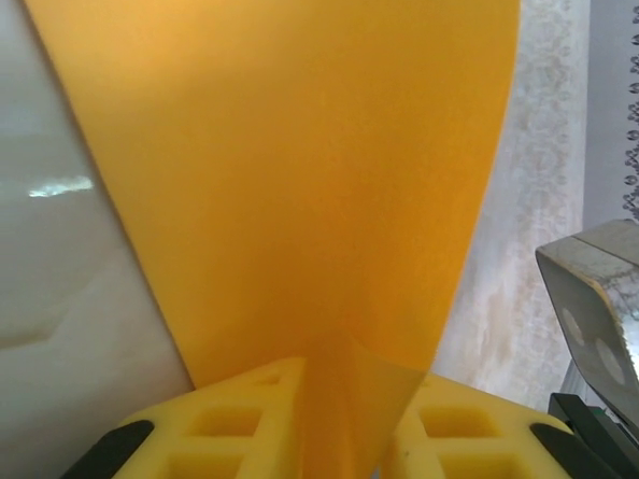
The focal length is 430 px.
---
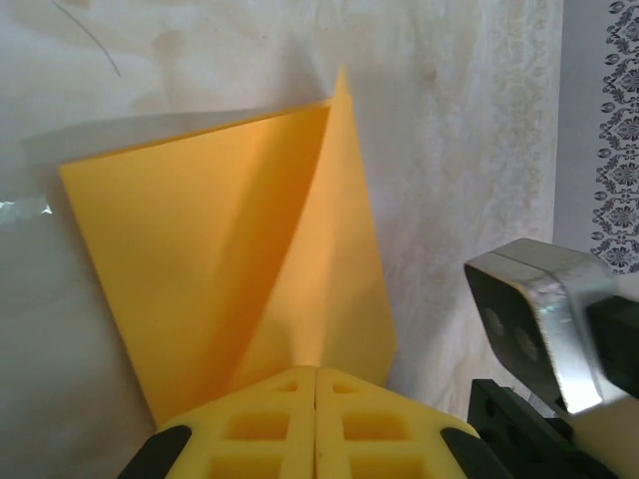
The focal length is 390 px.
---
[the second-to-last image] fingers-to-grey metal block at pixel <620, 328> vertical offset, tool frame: Up by 2.2 cm.
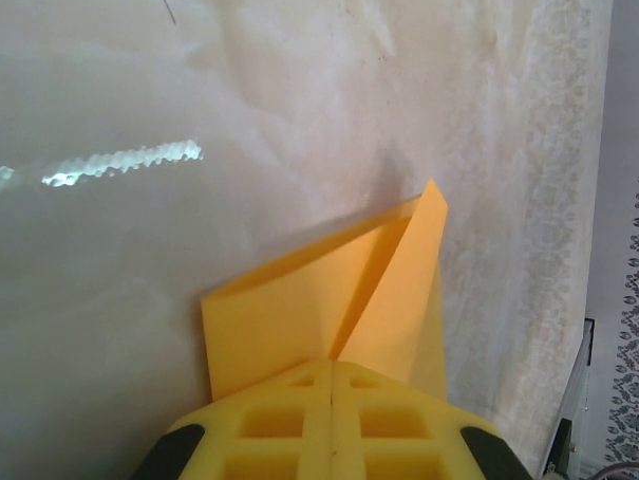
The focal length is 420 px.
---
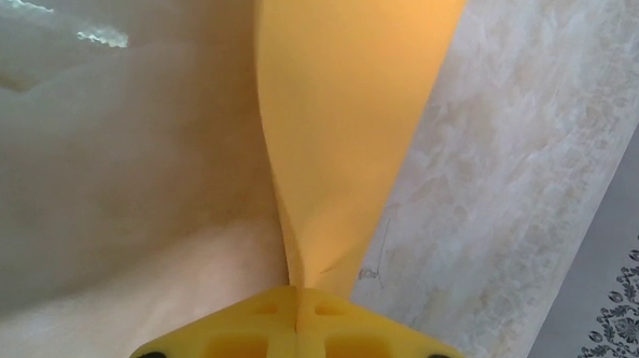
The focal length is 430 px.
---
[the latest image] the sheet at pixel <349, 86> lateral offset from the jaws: Right by 1.4 cm.
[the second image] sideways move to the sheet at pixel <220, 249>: Left by 2.3 cm.
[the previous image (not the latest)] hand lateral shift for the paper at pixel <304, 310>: Left by 0.6 cm.
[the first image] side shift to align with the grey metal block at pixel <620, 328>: Right by 5.0 cm.
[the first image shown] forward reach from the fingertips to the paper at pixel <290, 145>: 2.6 cm.
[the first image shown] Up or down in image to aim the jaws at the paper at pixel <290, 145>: Up.
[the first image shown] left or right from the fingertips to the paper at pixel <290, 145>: Left.
